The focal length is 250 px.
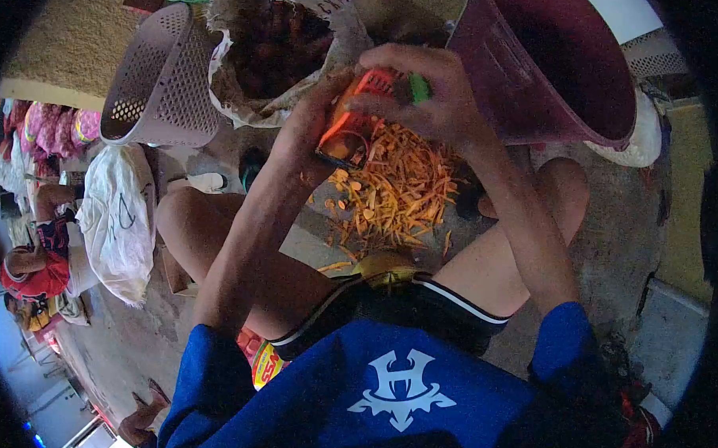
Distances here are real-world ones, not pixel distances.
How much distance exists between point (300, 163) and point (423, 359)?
0.787 ft

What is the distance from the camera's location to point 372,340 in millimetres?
263

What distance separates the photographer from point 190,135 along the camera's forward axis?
2.014 feet

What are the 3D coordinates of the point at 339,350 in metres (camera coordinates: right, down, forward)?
(-0.021, 0.138, 0.242)

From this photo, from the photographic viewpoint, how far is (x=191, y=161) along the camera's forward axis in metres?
0.775

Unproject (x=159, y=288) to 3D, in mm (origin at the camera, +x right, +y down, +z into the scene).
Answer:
(-951, 314, 853)

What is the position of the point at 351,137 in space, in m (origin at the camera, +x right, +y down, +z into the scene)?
(-0.007, -0.084, 0.228)

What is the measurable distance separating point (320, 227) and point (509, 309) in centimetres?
61.4

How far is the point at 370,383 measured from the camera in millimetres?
224

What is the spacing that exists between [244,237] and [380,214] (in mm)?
569

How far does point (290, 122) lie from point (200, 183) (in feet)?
2.589

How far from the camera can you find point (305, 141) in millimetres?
216

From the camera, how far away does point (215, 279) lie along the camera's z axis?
240 mm

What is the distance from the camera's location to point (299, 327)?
35.2cm

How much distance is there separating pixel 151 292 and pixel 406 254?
117.9 centimetres

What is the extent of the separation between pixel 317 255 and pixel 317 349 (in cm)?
58.4

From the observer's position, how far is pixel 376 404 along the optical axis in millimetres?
204

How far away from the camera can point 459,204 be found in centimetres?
76.4
